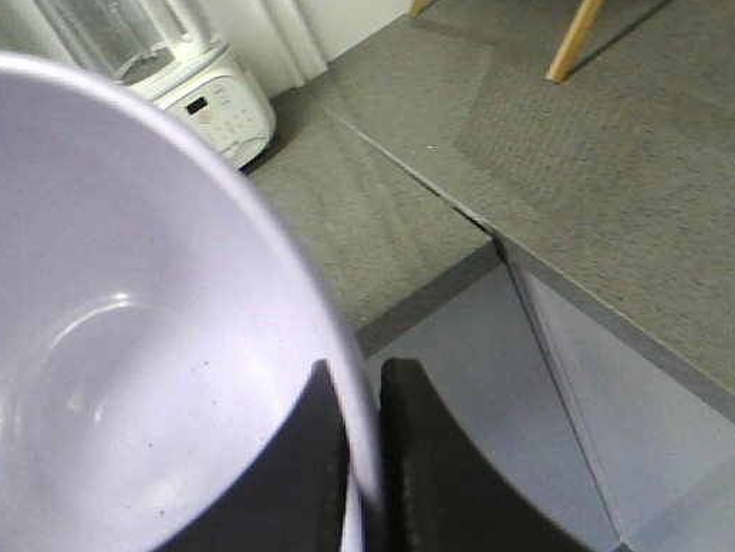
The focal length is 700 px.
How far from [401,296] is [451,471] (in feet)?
2.028

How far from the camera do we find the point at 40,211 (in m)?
0.162

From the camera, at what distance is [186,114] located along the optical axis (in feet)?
3.102

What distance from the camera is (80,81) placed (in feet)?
0.404

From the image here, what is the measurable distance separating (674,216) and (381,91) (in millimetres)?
547

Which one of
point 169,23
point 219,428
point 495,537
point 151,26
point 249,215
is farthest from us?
point 151,26

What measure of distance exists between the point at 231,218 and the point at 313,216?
73.1 cm

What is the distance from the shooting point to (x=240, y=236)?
0.480ft

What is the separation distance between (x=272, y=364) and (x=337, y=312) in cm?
5.1

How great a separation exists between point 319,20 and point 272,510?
3.942ft

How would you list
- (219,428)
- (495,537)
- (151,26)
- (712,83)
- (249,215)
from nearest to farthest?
1. (495,537)
2. (249,215)
3. (219,428)
4. (712,83)
5. (151,26)

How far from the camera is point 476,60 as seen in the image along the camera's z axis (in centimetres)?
99.6

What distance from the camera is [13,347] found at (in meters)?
0.181

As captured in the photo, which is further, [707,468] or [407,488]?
[707,468]

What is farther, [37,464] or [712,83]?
[712,83]

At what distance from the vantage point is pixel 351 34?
1.221 meters

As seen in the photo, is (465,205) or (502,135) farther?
(502,135)

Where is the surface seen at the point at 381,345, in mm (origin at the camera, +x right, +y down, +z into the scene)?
(14, 71, 711)

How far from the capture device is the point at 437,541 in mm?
69

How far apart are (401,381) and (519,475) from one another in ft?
2.987

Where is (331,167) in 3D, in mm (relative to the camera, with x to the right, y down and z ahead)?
(-49, -146, 948)

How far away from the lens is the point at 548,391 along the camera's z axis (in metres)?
0.904

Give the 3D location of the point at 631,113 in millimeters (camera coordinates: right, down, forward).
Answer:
(287, -176, 755)
